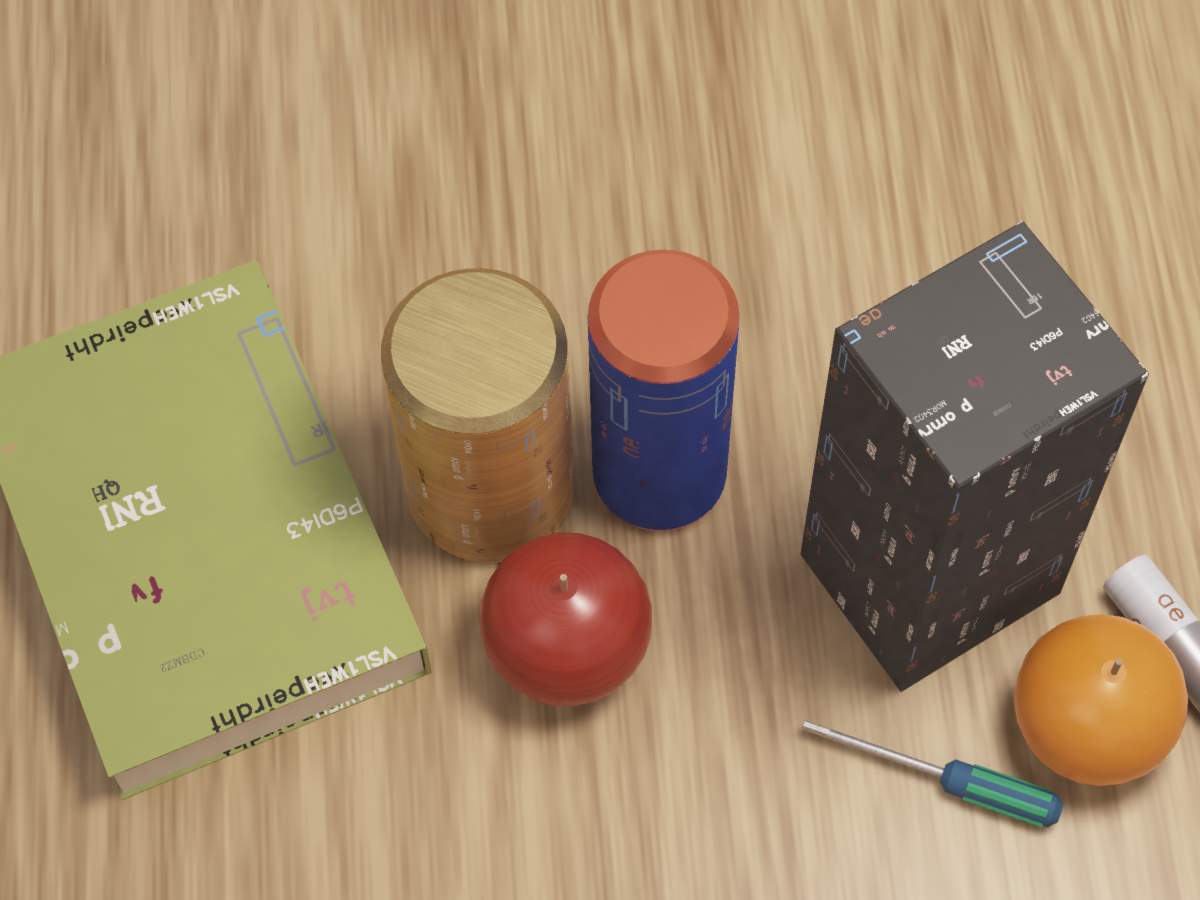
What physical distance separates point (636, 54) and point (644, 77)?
12 mm

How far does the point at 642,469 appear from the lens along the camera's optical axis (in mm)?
926

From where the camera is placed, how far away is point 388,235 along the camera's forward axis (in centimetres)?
103.8

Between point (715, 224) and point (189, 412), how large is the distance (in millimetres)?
232

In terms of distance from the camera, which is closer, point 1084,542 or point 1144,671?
point 1144,671

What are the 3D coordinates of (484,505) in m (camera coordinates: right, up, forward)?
(-0.043, -0.020, 0.921)

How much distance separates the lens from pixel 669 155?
105.4 cm

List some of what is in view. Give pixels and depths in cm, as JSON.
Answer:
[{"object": "can", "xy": [661, 387], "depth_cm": 86.4}, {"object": "book", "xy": [196, 530], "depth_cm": 95.1}]

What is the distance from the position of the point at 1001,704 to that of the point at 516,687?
18.5 centimetres

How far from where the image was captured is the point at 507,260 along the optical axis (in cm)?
103.3

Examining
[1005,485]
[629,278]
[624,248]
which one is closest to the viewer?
[1005,485]

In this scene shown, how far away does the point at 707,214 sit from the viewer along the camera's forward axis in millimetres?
1041

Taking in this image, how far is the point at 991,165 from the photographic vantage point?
105.0 centimetres

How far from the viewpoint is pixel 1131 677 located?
2.917ft

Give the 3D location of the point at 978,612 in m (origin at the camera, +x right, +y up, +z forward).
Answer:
(0.139, -0.060, 0.917)

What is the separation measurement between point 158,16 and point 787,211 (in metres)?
0.289

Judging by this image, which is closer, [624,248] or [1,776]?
[1,776]

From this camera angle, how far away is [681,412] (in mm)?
883
